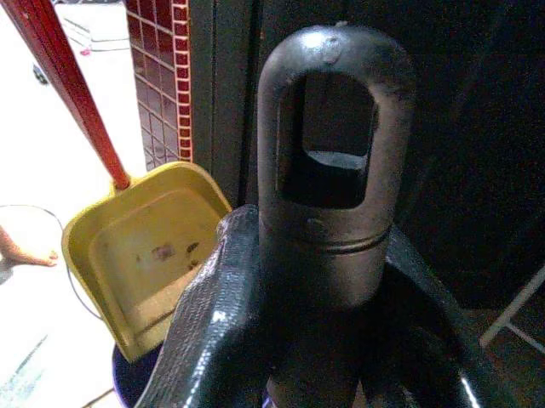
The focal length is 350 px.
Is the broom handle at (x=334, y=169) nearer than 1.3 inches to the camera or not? No.
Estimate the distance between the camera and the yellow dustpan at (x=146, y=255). About 24.0 inches.
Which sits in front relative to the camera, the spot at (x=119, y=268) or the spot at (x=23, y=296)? The spot at (x=119, y=268).
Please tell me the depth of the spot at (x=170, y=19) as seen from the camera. About 18.5 inches.
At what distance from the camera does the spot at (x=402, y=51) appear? About 2.3 inches.
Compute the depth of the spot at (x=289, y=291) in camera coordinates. About 2.4 inches.
